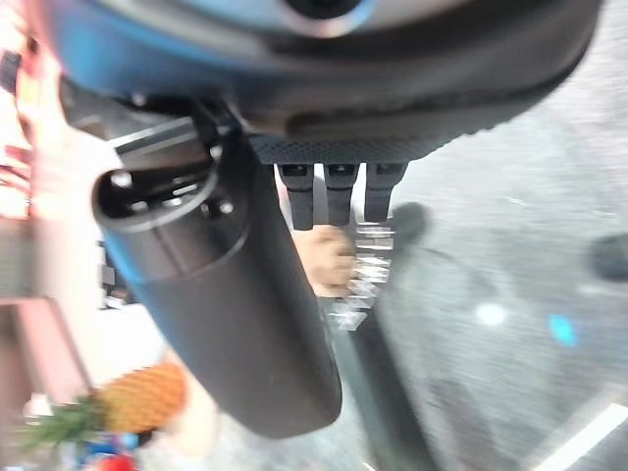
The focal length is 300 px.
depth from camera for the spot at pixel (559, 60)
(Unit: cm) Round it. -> about 5cm
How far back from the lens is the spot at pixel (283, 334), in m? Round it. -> about 0.08m
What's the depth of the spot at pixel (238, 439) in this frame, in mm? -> about 446mm
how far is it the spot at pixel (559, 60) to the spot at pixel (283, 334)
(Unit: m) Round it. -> about 0.08m
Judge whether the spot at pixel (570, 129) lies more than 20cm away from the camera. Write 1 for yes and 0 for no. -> 1
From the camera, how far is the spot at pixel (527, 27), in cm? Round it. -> about 4cm
